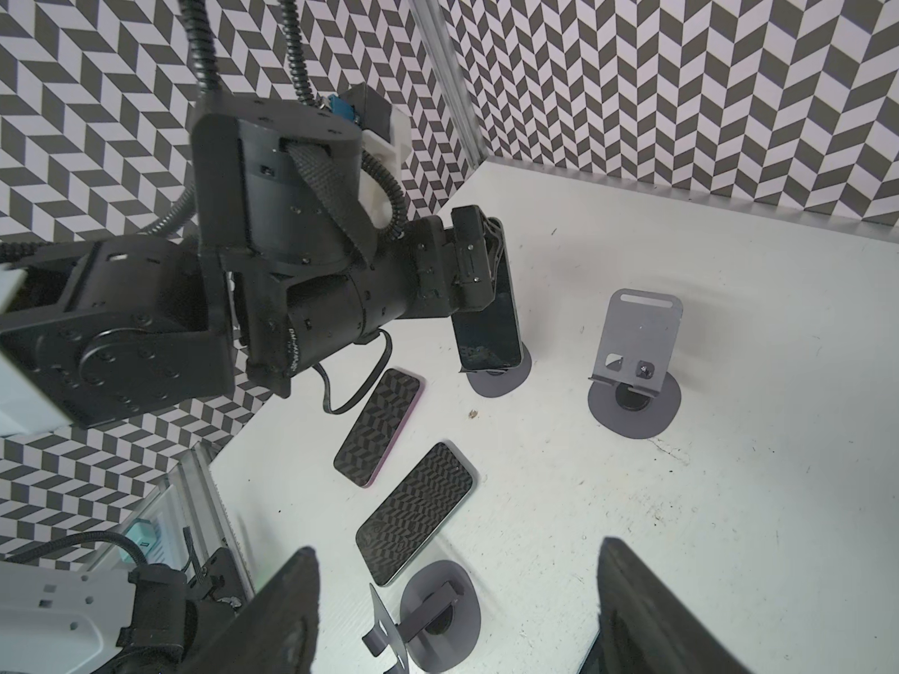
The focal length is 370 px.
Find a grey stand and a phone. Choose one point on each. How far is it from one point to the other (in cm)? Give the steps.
Grey stand: at (438, 628), depth ≈ 35.0 cm
Phone: at (420, 504), depth ≈ 41.6 cm
Difference in the image plane ≈ 8.7 cm
Depth difference = 41.6 - 35.0 = 6.6 cm
Total distance = sqrt(difference in the image plane^2 + depth difference^2) = sqrt(8.7^2 + 6.6^2) = 10.9 cm
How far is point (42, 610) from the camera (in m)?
0.290
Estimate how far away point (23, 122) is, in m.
0.389
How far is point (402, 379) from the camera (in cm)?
51.7
